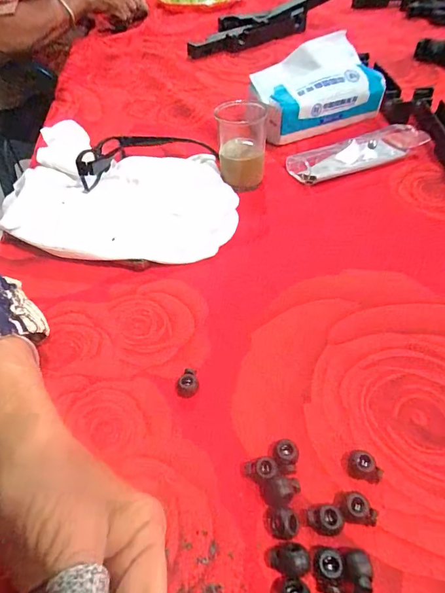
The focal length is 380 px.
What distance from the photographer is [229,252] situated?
1.167 feet

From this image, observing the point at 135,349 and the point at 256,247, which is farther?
the point at 256,247

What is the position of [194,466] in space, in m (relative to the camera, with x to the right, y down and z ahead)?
(-0.018, 0.105, 0.233)

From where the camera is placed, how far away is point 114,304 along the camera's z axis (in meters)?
0.324

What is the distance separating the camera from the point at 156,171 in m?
0.439

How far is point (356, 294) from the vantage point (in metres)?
0.309

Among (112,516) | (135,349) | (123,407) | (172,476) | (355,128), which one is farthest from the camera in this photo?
(355,128)

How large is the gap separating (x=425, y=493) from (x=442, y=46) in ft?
2.245

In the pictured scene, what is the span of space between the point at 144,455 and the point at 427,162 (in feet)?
1.344

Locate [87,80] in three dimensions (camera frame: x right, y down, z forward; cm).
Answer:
(-24.6, -39.3, 68.2)

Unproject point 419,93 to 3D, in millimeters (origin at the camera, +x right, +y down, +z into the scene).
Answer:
(256, -263, 487)

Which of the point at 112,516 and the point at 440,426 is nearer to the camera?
the point at 112,516

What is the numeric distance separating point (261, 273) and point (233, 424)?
0.449 feet

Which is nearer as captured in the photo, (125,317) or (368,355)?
(368,355)

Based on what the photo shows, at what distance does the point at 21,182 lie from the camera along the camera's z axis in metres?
0.393

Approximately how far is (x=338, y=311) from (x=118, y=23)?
2.930ft

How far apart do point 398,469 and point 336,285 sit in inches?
5.79

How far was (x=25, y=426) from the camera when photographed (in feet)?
0.647

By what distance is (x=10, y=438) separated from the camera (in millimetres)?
194

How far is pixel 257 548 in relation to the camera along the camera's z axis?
0.670ft

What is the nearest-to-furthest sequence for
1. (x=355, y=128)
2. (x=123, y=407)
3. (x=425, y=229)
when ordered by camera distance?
(x=123, y=407), (x=425, y=229), (x=355, y=128)

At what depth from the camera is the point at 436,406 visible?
0.245m

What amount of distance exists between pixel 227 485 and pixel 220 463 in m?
0.013
